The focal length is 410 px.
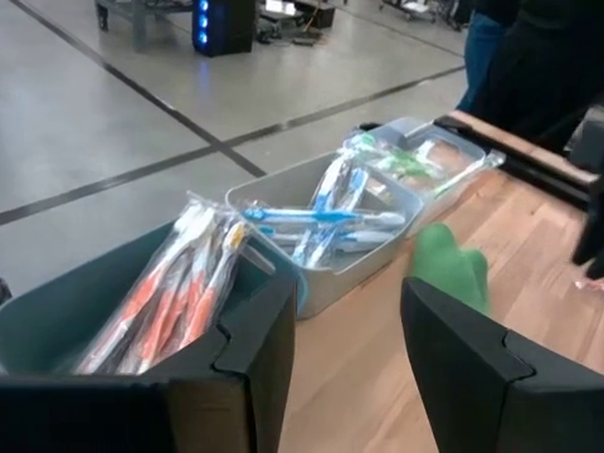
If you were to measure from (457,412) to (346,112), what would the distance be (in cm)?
307.2

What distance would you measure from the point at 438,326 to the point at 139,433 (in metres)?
0.06

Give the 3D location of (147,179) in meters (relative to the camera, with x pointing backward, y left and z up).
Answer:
(-1.995, 0.746, 0.229)

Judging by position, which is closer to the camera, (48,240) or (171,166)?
(48,240)

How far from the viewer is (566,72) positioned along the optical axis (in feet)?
4.14

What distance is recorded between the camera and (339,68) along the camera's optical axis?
3710mm

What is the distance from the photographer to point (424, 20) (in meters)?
5.46

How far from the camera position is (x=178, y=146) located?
228.6cm

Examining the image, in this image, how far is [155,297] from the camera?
327 millimetres

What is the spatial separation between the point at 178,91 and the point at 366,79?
1647 mm

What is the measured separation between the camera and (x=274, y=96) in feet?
9.96

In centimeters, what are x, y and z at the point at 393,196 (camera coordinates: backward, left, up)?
(-49.0, -11.0, 3.6)

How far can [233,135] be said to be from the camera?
97.53 inches

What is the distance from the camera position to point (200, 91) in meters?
2.91

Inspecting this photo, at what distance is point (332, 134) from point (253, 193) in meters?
2.35

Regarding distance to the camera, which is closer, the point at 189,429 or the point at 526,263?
the point at 189,429

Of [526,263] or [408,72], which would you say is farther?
[408,72]
